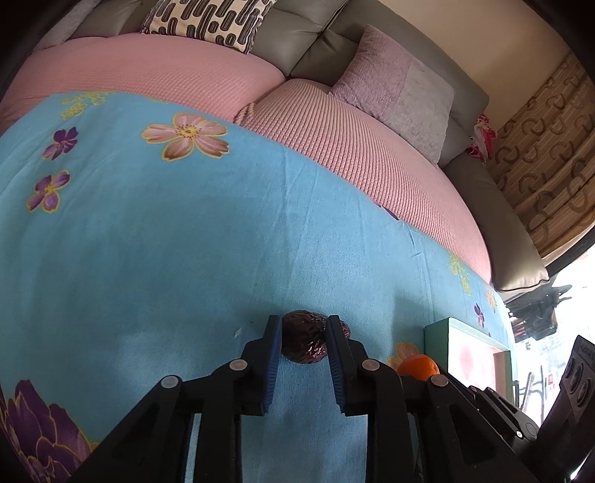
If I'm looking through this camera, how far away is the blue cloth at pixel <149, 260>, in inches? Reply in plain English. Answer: In camera coordinates, the blue cloth at pixel <149, 260> has a depth of 4.6in.
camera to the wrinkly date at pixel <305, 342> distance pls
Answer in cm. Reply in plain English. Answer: Looking through the camera, the wrinkly date at pixel <305, 342> is about 12.2cm away.
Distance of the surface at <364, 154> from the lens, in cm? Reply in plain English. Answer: Measured from the camera, the surface at <364, 154> is 34.3cm away.
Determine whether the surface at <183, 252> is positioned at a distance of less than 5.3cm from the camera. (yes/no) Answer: No.
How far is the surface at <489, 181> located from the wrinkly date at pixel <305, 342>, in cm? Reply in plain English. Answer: The surface at <489, 181> and the wrinkly date at pixel <305, 342> are 100.2cm apart.
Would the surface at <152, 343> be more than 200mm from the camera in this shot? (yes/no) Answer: No.
